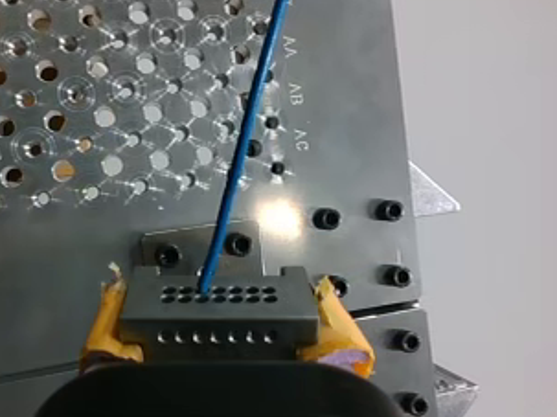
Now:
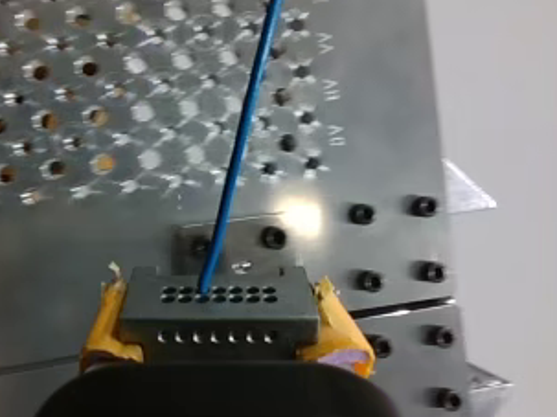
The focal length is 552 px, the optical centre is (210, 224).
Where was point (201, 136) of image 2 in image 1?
[164, 142]
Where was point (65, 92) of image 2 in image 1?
[23, 98]
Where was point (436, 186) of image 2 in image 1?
[402, 190]
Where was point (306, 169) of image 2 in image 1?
[271, 175]
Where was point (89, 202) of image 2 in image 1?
[48, 211]
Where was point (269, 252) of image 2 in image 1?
[233, 259]
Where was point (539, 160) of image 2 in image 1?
[504, 163]
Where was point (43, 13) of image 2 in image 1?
[1, 17]
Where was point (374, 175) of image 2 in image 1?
[339, 180]
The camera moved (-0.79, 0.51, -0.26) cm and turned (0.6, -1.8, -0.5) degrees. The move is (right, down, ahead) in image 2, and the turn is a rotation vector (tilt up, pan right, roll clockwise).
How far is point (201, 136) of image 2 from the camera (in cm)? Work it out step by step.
Same point in image 1: (164, 142)
Lens distortion: small
Without the rotation = (164, 142) rotated by (-0.6, 1.8, 0.5) degrees = (182, 148)
Shift in x = 182 - 201 = -19 px
Pixels from centre = 182 - 210 = -28 px
Depth = (focal length × move right - pixels from centre × move ahead) / shift = (552 × (-0.79) - (-28) × (-0.26)) / (-19) = (-436.08 - 7.28) / (-19) = -443.36 / (-19) = 23.3 cm
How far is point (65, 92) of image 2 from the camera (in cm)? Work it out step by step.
Same point in image 1: (23, 98)
Lens distortion: small
Without the rotation = (23, 98) rotated by (-0.6, 1.8, 0.5) degrees = (44, 104)
Shift in x = 44 - 65 = -21 px
Pixels from centre = 44 - 210 = -166 px
Depth = (focal length × move right - pixels from centre × move ahead) / shift = (552 × (-0.79) - (-166) × (-0.26)) / (-21) = (-436.08 - 43.16) / (-21) = -479.24 / (-21) = 22.8 cm
